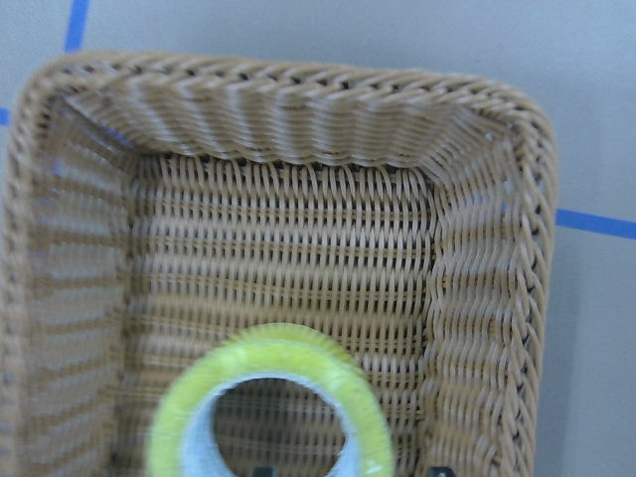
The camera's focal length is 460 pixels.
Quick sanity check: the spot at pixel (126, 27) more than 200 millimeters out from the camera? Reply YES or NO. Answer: YES
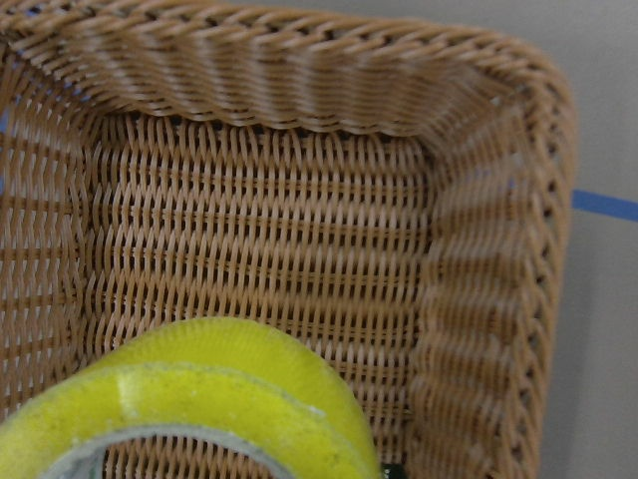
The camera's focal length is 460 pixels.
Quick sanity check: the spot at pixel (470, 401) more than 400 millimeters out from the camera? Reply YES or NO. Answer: NO
